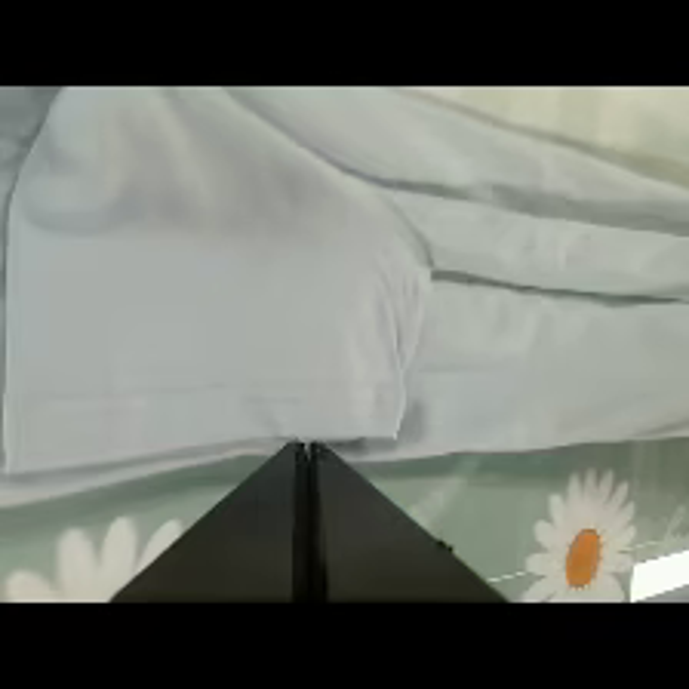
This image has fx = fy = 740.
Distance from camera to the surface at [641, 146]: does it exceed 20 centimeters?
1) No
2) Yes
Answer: 2
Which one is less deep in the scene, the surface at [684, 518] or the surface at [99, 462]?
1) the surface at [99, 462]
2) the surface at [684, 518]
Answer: 1
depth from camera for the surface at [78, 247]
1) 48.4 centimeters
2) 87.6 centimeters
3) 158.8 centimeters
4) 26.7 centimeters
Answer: 4
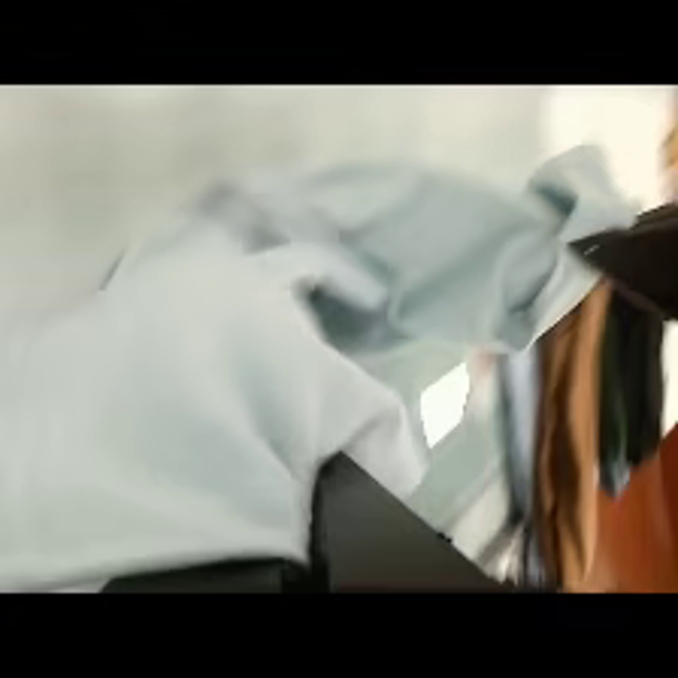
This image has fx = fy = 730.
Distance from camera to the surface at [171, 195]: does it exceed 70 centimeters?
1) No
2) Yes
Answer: 1
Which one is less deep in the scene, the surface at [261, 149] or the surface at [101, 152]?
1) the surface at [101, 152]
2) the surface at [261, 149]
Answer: 1
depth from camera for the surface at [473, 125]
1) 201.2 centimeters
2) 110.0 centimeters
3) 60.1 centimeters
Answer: 3
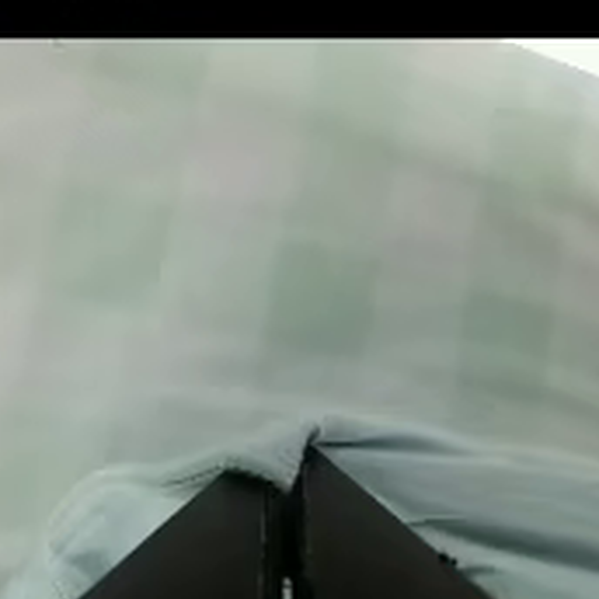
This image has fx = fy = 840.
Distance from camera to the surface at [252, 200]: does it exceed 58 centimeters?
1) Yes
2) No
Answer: 2
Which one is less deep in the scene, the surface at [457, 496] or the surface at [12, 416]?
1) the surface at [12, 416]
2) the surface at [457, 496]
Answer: 1
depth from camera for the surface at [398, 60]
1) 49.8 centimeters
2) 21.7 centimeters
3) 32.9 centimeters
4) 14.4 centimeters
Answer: 3
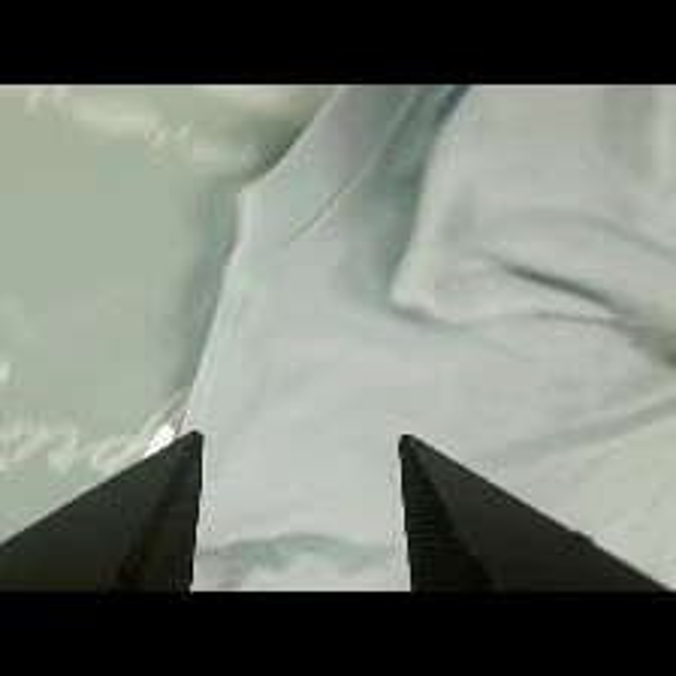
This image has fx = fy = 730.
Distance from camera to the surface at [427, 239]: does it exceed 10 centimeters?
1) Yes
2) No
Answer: 1
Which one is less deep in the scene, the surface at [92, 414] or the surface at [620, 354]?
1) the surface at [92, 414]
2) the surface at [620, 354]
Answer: 1
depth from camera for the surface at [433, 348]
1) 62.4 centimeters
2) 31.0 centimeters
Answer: 2
